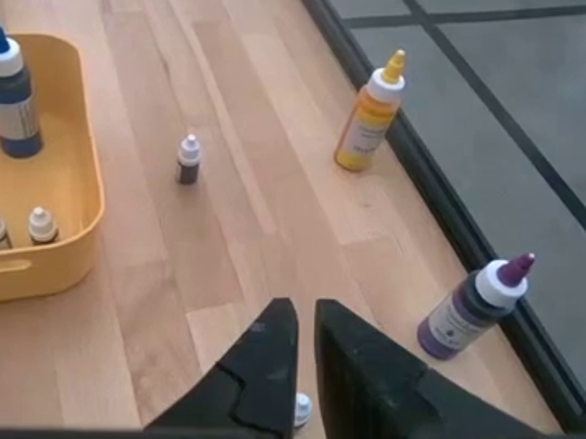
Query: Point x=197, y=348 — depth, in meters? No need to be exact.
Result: 0.36 meters.
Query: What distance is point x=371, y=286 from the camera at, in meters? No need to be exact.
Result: 0.43 meters.
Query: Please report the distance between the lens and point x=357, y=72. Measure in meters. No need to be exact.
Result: 0.58 meters.
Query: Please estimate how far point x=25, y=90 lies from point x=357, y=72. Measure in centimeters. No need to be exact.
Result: 34 centimeters.
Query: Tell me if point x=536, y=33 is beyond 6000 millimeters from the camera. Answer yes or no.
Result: No.
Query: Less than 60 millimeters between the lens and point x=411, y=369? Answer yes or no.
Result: No.
